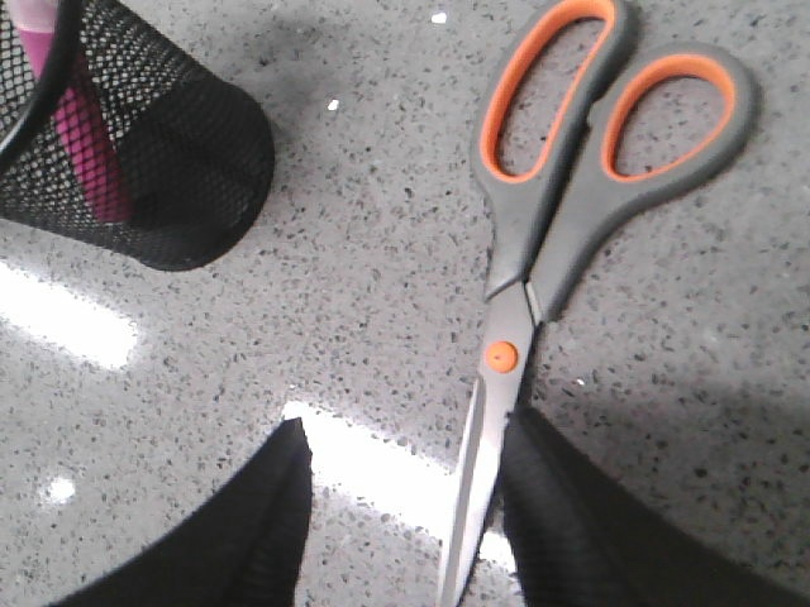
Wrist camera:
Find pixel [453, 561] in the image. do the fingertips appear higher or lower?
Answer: In the image, the fingertips appear higher than pixel [453, 561].
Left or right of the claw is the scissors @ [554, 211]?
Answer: Right, no doubt.
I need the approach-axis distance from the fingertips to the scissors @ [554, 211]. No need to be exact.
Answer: 9 cm more.
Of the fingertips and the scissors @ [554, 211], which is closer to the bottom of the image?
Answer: The fingertips are closer to the bottom edge than the scissors @ [554, 211].
